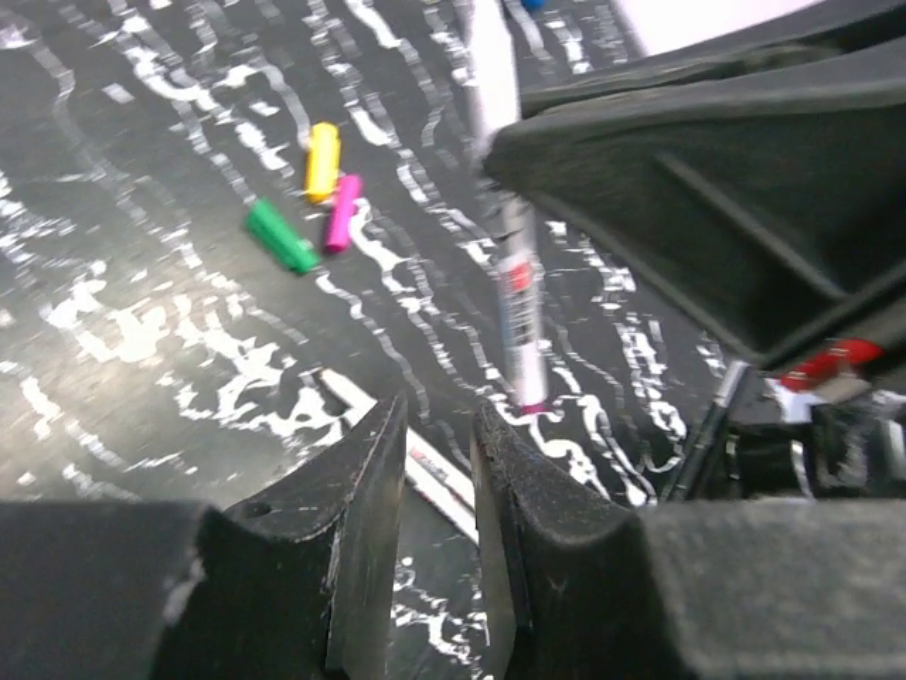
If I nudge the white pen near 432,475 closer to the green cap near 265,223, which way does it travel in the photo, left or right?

Left.

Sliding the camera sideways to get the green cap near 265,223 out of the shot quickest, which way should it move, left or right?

Right.

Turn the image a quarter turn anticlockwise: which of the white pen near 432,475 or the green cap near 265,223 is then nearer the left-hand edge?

The green cap.

